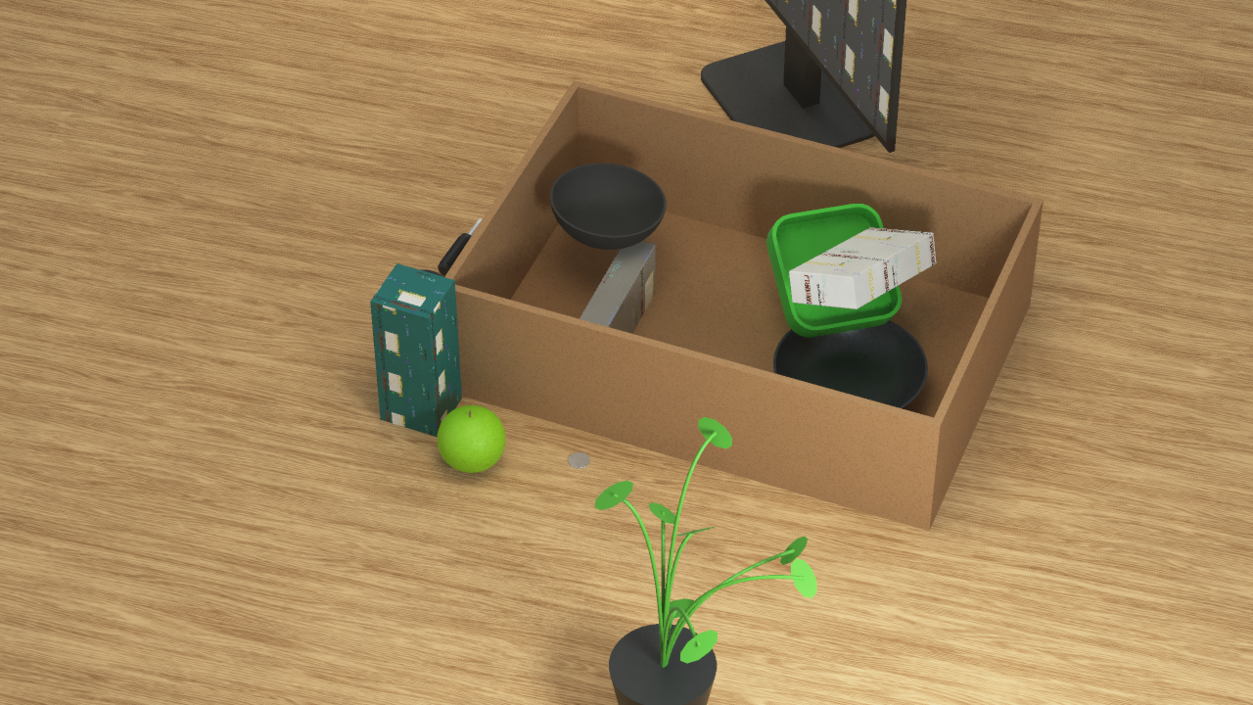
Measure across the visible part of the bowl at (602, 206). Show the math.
Real size ≈ 13.8 cm
Edge pixels: (551, 206), (666, 206)
Size in pixels = 666 - 551 = 115 px
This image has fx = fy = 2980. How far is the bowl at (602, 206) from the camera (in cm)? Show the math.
Depth = focal length * real size / size in pixels = 2980 * 13.8 / 115 = 357.6 cm
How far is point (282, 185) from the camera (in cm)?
378.7
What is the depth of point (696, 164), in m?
3.670
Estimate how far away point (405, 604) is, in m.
3.285
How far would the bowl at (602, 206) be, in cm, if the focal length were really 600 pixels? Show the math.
Depth = focal length * real size / size in pixels = 600 * 13.8 / 115 = 72.0 cm
